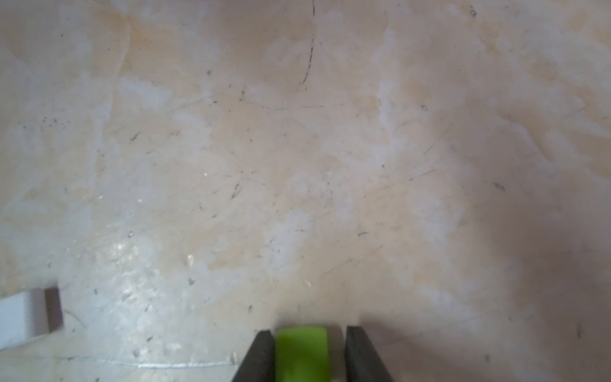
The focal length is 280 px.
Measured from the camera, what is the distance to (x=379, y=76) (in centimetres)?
12.3

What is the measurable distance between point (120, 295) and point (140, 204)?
0.033 meters

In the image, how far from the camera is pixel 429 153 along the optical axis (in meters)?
0.114

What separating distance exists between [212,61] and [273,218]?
0.241 ft

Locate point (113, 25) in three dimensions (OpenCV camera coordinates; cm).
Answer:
(-9.2, -7.4, 13.5)

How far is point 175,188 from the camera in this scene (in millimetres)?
115

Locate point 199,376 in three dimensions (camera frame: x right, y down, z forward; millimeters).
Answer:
(-38, 61, 99)

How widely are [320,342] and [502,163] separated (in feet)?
0.315

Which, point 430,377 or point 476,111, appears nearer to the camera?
point 430,377

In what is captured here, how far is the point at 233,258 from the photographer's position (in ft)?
0.354

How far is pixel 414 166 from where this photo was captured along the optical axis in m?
0.113

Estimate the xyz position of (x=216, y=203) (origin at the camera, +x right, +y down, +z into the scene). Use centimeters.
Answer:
(-3.6, 0.5, 11.3)

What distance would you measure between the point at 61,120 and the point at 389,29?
152 mm

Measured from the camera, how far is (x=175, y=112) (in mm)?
123

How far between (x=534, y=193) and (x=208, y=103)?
0.138 m

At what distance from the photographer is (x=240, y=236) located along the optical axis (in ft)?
0.360

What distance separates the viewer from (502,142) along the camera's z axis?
114 mm

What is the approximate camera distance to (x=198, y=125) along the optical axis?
12.1 centimetres

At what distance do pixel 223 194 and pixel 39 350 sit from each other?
0.085 meters

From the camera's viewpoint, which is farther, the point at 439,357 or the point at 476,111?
the point at 476,111
